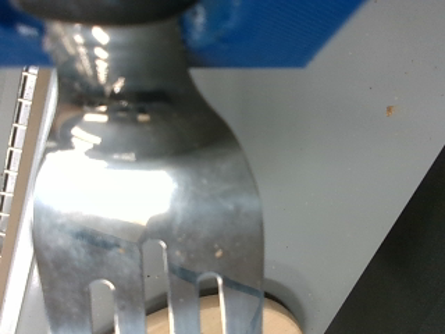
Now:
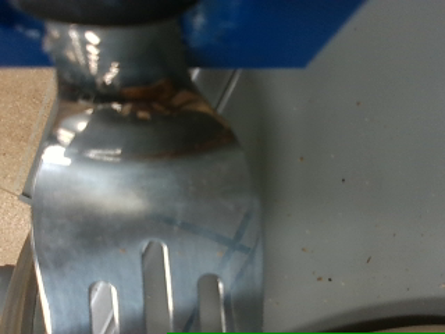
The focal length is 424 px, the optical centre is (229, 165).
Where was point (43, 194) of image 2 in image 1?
moved
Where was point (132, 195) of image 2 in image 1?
moved
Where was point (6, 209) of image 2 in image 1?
out of view
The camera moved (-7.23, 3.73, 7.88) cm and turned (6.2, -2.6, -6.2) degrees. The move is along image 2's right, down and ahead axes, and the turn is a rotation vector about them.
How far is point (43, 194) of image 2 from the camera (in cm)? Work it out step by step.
Match in image 1: it moved, so can't triangulate
Depth ≈ 7.6 cm
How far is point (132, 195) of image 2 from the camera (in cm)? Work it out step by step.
Match in image 1: it moved, so can't triangulate
Depth ≈ 7.8 cm
